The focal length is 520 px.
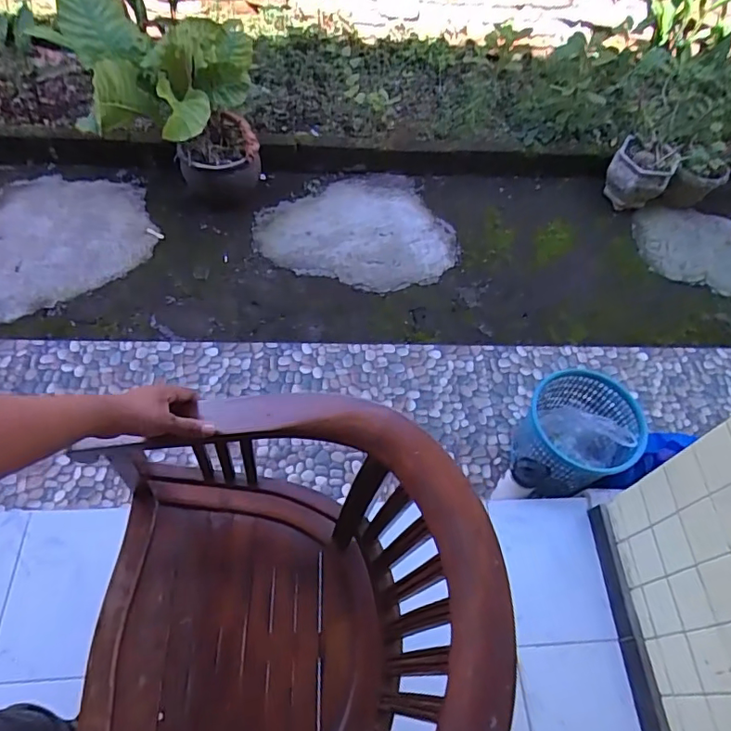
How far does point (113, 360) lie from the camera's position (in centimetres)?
175.9

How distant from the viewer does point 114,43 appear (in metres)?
1.72

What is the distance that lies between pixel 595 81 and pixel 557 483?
176.0 cm

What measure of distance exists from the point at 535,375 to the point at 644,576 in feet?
2.61

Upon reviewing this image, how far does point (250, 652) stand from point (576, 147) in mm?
2314

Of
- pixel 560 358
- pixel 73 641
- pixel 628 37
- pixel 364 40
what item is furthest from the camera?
pixel 364 40

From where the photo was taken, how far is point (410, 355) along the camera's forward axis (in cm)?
186.5

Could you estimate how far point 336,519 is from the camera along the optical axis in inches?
33.84

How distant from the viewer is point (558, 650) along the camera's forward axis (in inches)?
48.35

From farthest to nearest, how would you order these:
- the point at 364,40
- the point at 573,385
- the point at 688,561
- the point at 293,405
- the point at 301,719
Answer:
1. the point at 364,40
2. the point at 573,385
3. the point at 688,561
4. the point at 301,719
5. the point at 293,405

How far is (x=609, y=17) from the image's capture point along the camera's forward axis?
2.19 m

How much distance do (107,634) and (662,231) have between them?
2.35m

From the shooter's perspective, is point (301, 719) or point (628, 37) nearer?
point (301, 719)

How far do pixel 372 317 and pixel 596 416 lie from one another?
0.93m

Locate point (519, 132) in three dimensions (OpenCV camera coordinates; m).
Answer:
(0.680, -1.028, 2.291)

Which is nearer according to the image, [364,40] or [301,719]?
[301,719]

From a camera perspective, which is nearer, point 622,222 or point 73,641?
point 73,641

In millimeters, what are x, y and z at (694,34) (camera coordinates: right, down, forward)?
(1366, -1374, 2160)

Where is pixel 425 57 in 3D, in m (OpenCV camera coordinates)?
(0.277, -1.424, 2.407)

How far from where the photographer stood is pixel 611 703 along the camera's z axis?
1182 millimetres

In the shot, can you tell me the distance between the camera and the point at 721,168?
2.04 metres

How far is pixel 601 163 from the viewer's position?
227.1 centimetres

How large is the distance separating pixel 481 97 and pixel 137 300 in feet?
5.64
